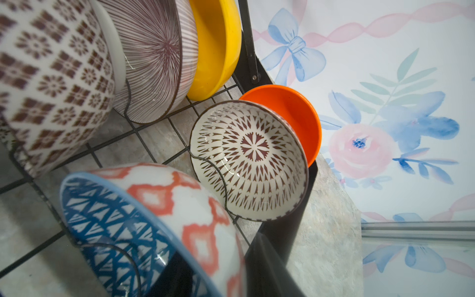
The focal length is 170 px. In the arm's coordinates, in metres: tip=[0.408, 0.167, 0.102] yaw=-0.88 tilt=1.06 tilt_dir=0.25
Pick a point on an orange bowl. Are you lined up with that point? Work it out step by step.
Orange bowl: at (296, 115)
Spot straight below the gripper: (166, 239)
Error right in the picture: about 0.101 m
Error up in the picture: about 0.121 m
Picture right, in the arm's axes = (cos(yaw), sin(yaw)) = (cos(-0.88), sin(-0.88)) = (0.637, -0.771)
Picture up, in the arm's axes = (-sin(yaw), cos(yaw)) = (0.771, 0.637)
Move = error right * picture right + error up * picture up = 0.101 * (0.637, -0.771) + 0.121 * (0.771, 0.637) = (0.158, -0.001) m
New position = tip + move = (0.408, 0.167) + (0.158, -0.001) = (0.566, 0.166) m
Distance to move = sqrt(0.158^2 + (-0.001)^2) = 0.158 m
Lined up (within 0.02 m)? 0.158 >= 0.02, so no
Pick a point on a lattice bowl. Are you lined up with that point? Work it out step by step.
Lattice bowl: at (251, 159)
Spot straight below the gripper: (166, 239)
Error right in the picture: about 0.067 m
Error up in the picture: about 0.075 m
Picture right, in the arm's axes = (cos(yaw), sin(yaw)) = (cos(-0.88), sin(-0.88)) = (0.637, -0.771)
Picture up, in the arm's axes = (-sin(yaw), cos(yaw)) = (0.771, 0.637)
Move = error right * picture right + error up * picture up = 0.067 * (0.637, -0.771) + 0.075 * (0.771, 0.637) = (0.101, -0.004) m
New position = tip + move = (0.408, 0.167) + (0.101, -0.004) = (0.509, 0.163) m
Distance to move = sqrt(0.101^2 + (-0.004)^2) = 0.101 m
Lined up (within 0.02 m)? 0.101 >= 0.02, so no
